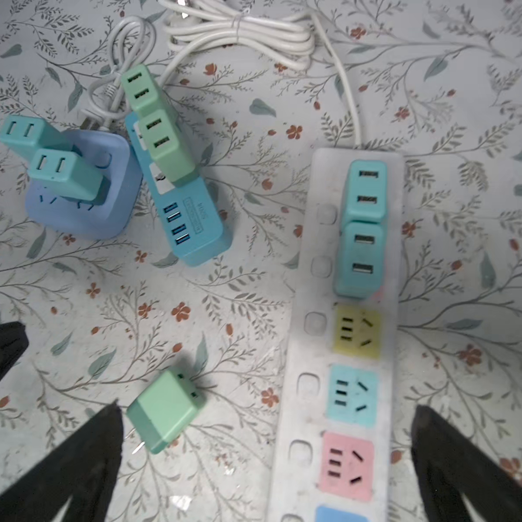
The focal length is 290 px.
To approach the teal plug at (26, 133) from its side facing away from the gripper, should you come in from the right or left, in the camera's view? Left.
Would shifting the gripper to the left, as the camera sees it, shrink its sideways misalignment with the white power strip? No.
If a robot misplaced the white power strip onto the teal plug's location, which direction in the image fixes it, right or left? Right.
